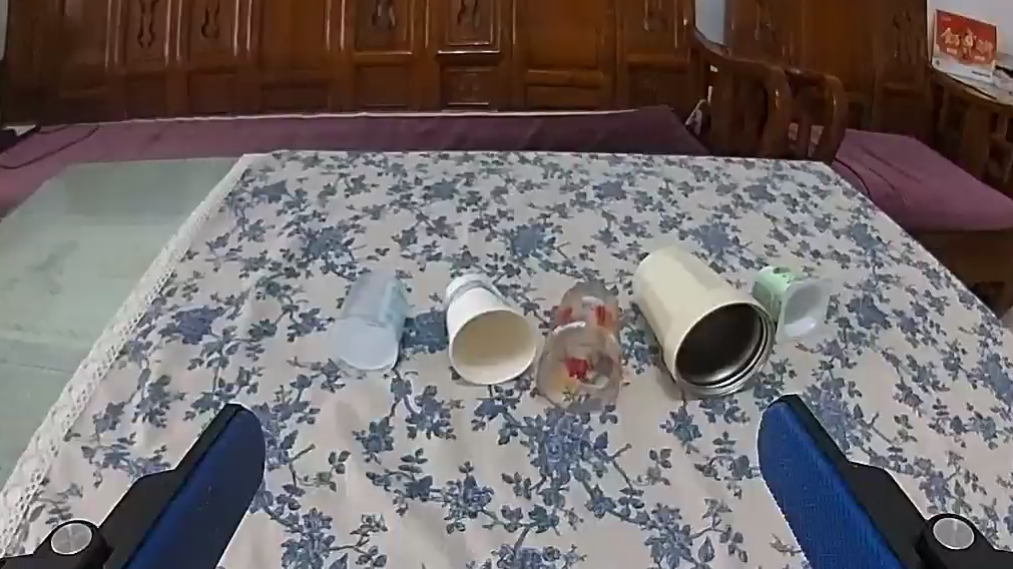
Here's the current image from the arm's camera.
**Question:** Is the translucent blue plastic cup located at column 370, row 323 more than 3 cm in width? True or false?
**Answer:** true

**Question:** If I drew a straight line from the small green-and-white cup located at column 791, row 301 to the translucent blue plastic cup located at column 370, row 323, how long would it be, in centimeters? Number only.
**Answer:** 37.8

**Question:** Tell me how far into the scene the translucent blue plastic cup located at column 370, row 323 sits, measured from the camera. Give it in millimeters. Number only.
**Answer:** 475

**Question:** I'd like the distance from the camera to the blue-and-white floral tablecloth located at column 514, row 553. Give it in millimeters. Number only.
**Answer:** 347

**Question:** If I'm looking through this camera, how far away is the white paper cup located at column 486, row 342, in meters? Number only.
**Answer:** 0.479

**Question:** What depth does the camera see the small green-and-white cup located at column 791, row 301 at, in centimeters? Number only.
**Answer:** 53.5

